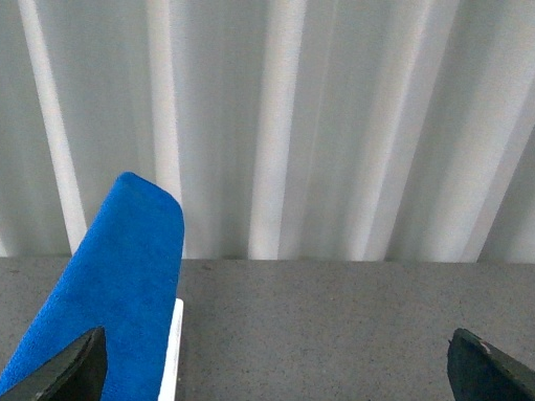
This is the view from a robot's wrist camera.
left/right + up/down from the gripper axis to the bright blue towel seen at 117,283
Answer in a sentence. The in-plane displacement from the gripper axis to the bright blue towel seen at 117,283 amounts to 8.9cm to the left and 8.8cm down.
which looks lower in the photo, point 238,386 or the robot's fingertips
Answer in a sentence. Point 238,386 is lower in the photo.
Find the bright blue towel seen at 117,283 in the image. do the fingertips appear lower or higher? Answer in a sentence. In the image, the fingertips appear lower than the bright blue towel seen at 117,283.
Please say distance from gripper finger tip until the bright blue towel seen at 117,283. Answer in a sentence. The separation between the fingertips and the bright blue towel seen at 117,283 measures 20.3cm.
